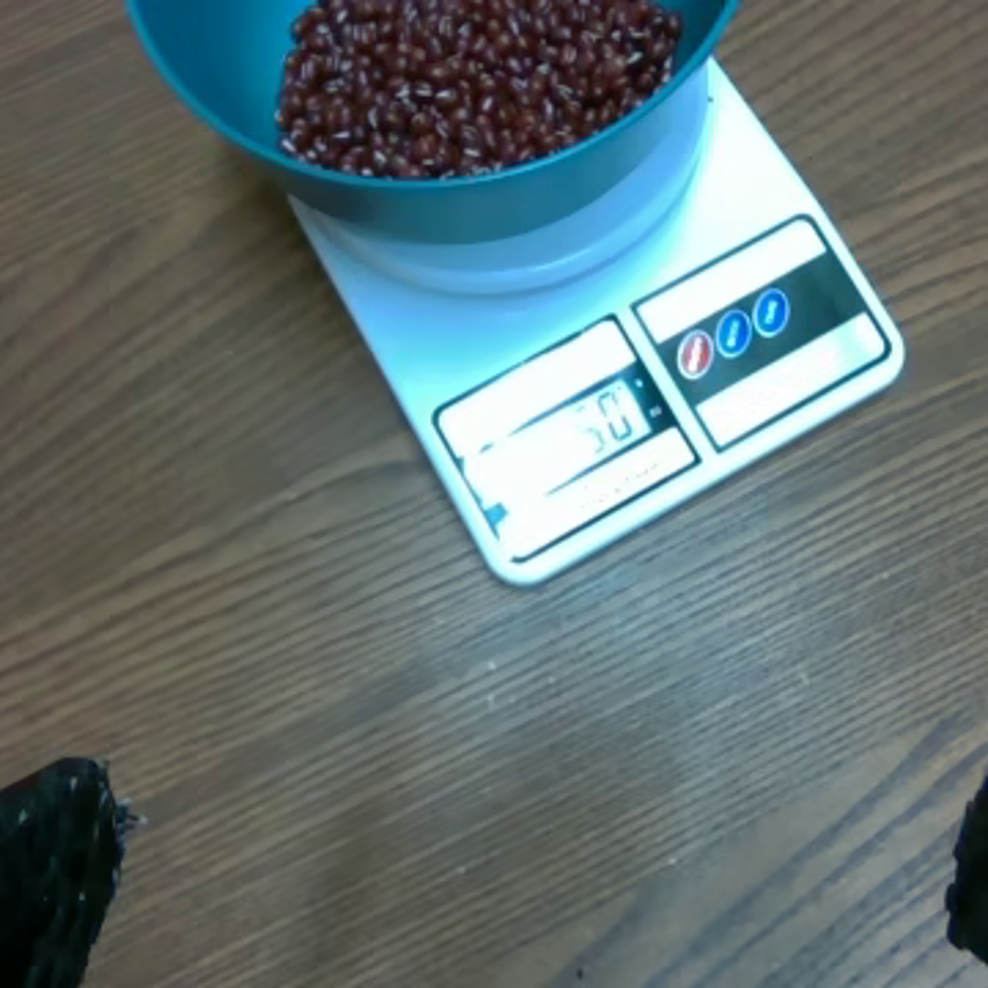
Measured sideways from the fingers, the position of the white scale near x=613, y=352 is 2.0 centimeters to the right.
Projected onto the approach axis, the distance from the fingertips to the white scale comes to 20.5 centimeters.
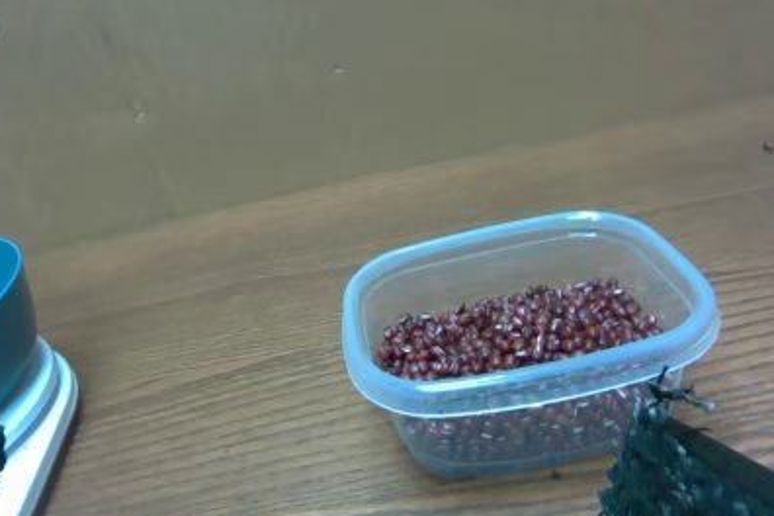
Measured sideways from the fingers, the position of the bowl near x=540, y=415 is 9.2 centimeters to the right.
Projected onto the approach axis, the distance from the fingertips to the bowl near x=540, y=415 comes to 13.1 centimeters.
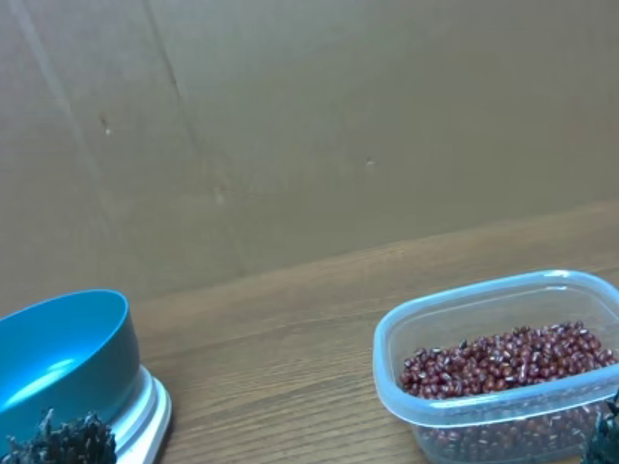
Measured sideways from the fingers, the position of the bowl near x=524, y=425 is 9.2 centimeters to the right.
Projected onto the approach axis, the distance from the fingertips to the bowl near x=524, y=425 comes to 13.1 centimeters.
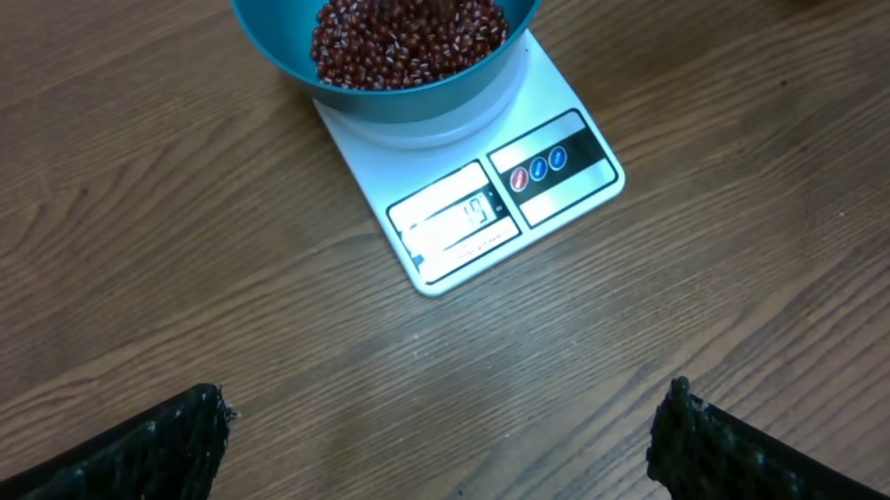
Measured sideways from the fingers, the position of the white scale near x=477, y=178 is 2.0 centimeters to the right.
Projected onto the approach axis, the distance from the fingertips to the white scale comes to 20.5 centimeters.
